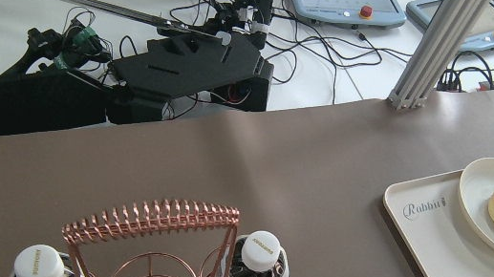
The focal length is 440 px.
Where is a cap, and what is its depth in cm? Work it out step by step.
Location: (261, 248)
Edge pixels: (254, 270), (266, 232)
Span in pixels = sqrt((266 - 254)^2 + (270 - 232)^2) = 40 px
Physical span: about 3.3 cm
Depth = focal length * physical span / span in pixels = 440 * 3.3 / 40 = 36.3 cm
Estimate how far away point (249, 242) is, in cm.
36.0
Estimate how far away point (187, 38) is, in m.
0.803
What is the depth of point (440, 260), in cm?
65.1
